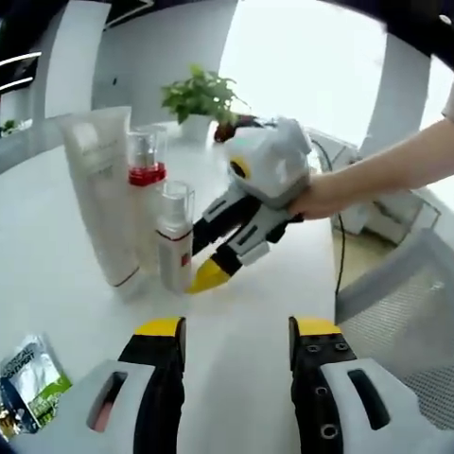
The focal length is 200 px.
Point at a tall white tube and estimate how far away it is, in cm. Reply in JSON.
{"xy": [102, 199], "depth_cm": 12.2}
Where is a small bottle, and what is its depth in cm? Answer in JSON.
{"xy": [175, 236], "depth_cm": 16.5}
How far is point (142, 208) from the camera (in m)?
0.168
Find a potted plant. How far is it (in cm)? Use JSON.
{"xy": [197, 95], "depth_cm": 68.7}
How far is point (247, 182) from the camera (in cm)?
19.3
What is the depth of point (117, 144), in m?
0.119
